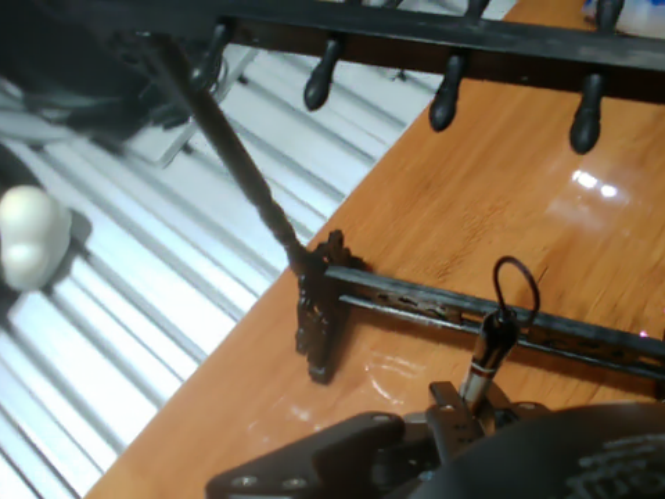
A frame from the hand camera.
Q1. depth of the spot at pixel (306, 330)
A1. 41.6 cm

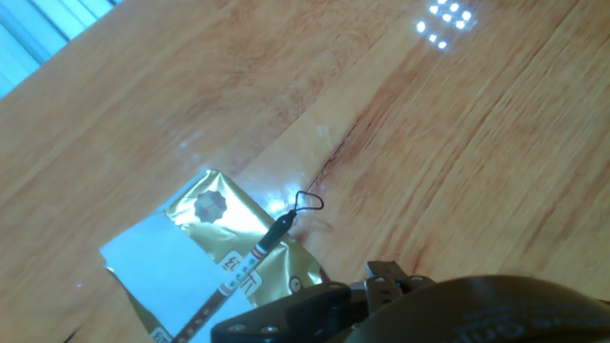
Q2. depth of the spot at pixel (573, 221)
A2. 31.4 cm

